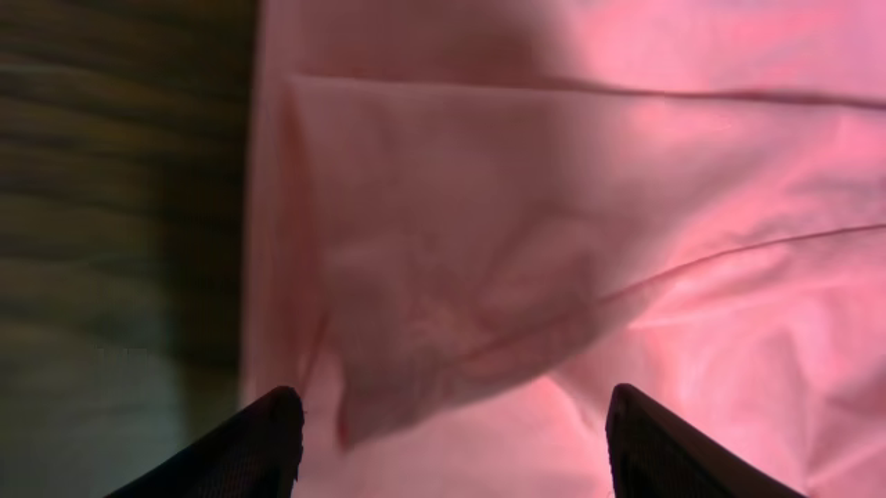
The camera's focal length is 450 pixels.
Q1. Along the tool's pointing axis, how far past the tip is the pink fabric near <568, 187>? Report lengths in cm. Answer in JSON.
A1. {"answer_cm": 4.8}

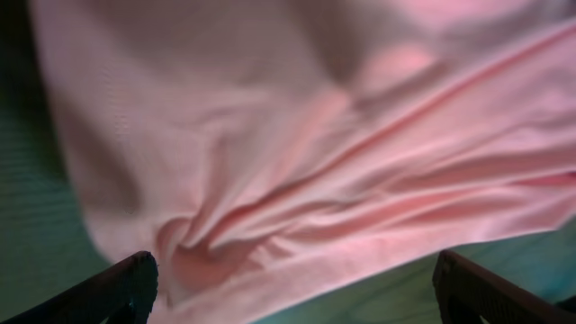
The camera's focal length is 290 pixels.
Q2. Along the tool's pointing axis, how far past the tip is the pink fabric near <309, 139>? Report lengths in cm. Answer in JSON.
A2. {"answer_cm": 6.4}

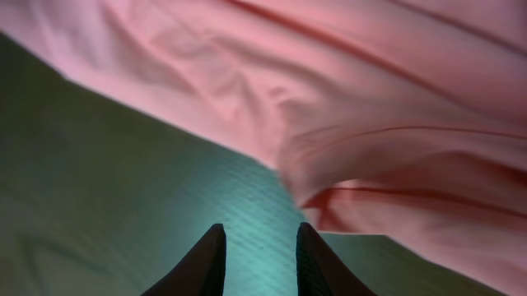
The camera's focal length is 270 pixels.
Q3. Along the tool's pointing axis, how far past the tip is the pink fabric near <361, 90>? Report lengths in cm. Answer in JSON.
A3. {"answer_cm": 6.0}

